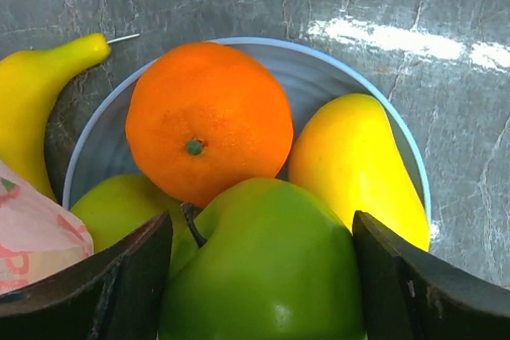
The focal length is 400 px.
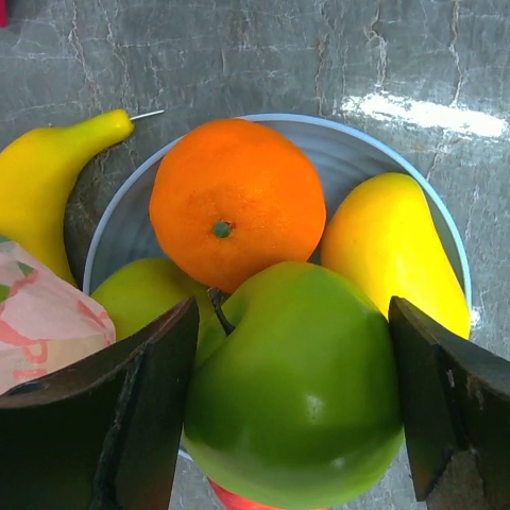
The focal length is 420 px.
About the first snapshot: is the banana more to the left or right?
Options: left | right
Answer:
left
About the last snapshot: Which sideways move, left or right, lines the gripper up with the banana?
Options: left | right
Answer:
left
